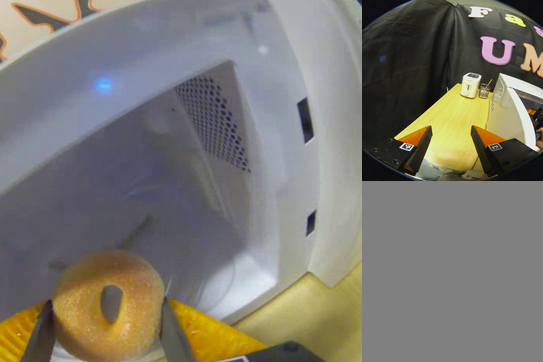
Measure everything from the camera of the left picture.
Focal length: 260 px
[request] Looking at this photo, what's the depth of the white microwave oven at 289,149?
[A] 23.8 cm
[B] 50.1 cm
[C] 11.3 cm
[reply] C
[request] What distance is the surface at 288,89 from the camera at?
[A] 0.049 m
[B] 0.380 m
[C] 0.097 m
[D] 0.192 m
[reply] C
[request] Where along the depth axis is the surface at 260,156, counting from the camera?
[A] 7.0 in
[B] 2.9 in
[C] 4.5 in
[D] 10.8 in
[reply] C
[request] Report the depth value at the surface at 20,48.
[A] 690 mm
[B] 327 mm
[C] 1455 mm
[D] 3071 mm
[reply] B
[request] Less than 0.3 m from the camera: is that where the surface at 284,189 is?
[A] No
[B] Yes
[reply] B
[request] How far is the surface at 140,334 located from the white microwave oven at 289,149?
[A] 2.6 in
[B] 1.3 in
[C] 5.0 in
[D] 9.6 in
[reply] C
